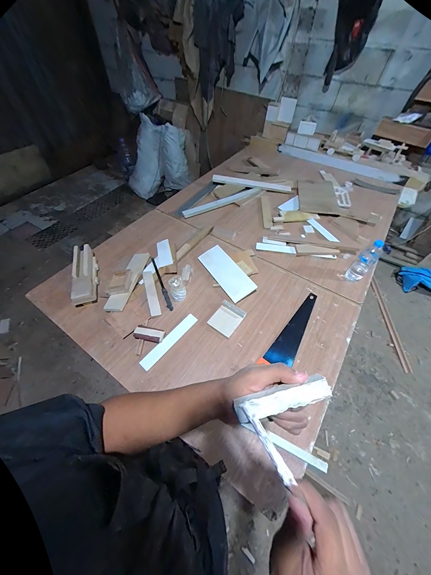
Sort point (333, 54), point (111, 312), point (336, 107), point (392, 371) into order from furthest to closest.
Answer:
1. point (336, 107)
2. point (333, 54)
3. point (392, 371)
4. point (111, 312)

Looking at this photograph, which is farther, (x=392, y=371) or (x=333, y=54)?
(x=333, y=54)

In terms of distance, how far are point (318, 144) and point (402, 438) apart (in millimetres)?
2037

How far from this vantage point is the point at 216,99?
2.235 metres

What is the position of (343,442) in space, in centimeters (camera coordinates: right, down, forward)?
(73.7, 88.9, 124.3)

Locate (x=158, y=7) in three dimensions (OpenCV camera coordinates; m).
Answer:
(-0.472, -2.302, 1.777)

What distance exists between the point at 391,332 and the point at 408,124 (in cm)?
159.4

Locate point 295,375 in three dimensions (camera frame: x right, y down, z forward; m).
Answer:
(0.088, 0.097, 0.238)

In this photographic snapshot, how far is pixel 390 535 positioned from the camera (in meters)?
1.036

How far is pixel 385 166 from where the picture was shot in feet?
5.375

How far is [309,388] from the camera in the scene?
0.742 ft

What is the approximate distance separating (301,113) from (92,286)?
240.7 centimetres

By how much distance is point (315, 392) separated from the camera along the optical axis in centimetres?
22.5

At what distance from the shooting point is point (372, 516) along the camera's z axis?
3.545ft

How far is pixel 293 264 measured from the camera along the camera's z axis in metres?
1.047

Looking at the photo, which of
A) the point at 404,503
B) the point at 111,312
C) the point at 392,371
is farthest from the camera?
the point at 392,371

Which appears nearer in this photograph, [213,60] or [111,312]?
[111,312]

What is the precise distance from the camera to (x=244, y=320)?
0.873 meters

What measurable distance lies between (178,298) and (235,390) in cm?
68.6

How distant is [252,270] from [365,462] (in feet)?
4.103

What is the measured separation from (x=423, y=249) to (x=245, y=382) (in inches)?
107.59

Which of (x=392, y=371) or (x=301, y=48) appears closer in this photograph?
(x=392, y=371)

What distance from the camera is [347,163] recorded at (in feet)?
5.228
